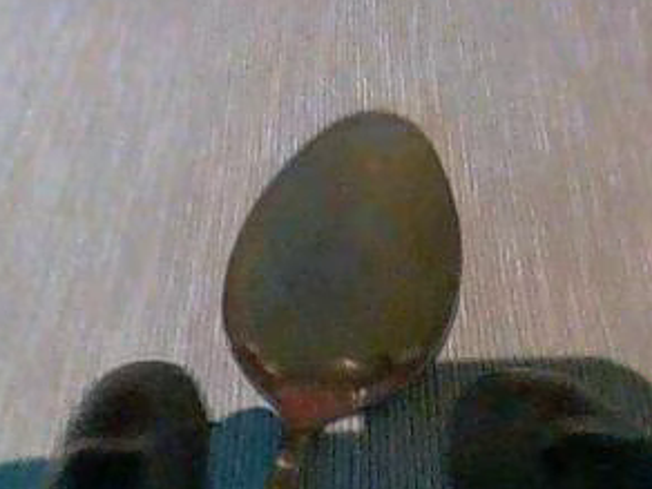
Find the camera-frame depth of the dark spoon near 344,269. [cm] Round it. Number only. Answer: 14
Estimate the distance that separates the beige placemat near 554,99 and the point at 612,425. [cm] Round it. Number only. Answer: 11
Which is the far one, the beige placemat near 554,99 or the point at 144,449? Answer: beige placemat near 554,99
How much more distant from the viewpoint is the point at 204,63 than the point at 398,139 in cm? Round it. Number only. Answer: 4
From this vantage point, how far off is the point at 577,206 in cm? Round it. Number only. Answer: 17
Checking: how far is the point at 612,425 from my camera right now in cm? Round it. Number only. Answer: 9
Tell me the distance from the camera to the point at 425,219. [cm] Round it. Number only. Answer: 15
